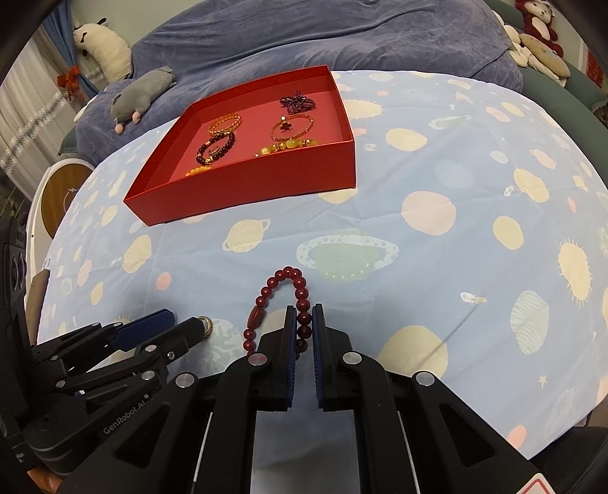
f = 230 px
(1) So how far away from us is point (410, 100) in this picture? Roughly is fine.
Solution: 26 cm or so.
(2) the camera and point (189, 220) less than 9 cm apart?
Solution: nope
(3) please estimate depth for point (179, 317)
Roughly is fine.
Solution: Somewhere near 17 cm.
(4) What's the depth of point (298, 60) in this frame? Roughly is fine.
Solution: It's about 64 cm away.
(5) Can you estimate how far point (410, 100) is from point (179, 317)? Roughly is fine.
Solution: I get 39 cm.
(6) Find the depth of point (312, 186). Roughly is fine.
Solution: Depth: 19 cm.
